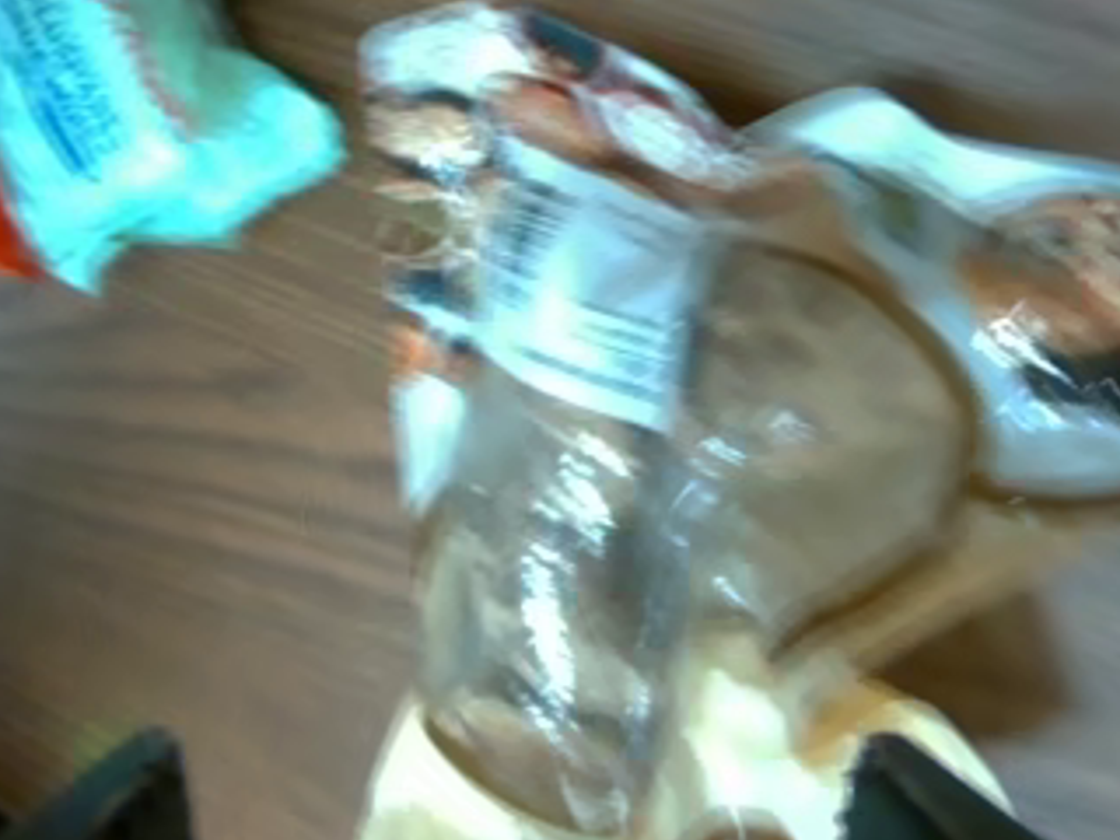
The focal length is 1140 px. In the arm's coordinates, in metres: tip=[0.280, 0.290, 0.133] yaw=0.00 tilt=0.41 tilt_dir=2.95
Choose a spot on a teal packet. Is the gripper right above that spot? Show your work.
Teal packet: pixel (152, 134)
Going straight down, the gripper lands at: (761, 403)
Error right in the image ~ -0.123 m
Error up in the image ~ 0.034 m
Image right, in the arm's axes = (cos(yaw), sin(yaw)) = (cos(0.00), sin(0.00)) = (1.000, 0.000)
Image up, in the arm's axes = (-sin(yaw), cos(yaw)) = (0.000, 1.000)
Move = error right * image right + error up * image up = -0.123 * (1.000, 0.000) + 0.034 * (0.000, 1.000) = (-0.123, 0.034) m
Goal = tip + move = (0.280, 0.290) + (-0.123, 0.034) = (0.157, 0.324) m
Length of the move = sqrt((-0.123)**2 + 0.034**2) = 0.128 m
Lined up (within 0.02 m)? 0.128 >= 0.02, so no
